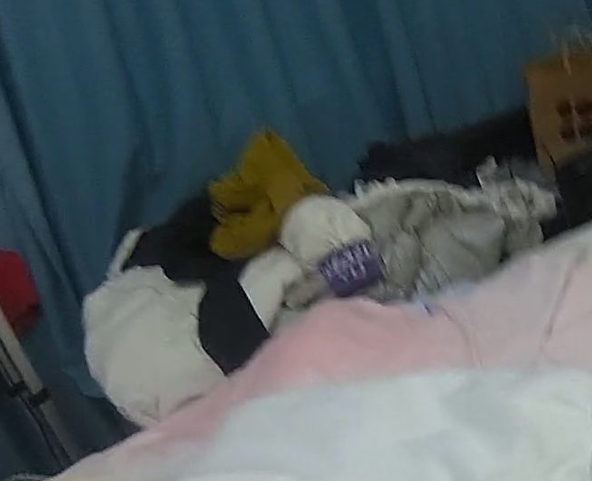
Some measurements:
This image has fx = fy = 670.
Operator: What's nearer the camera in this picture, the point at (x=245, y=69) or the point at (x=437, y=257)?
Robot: the point at (x=437, y=257)
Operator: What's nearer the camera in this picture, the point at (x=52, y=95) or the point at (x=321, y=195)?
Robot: the point at (x=321, y=195)
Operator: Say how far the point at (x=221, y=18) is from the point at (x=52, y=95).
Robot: 0.44 meters
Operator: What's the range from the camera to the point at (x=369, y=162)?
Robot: 1.44 meters
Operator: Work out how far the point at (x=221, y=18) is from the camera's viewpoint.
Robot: 1.59 meters
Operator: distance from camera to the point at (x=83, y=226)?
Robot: 1.59 meters
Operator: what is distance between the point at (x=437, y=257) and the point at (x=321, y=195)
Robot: 0.24 meters
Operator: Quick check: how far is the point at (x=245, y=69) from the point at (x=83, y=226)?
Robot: 0.54 meters
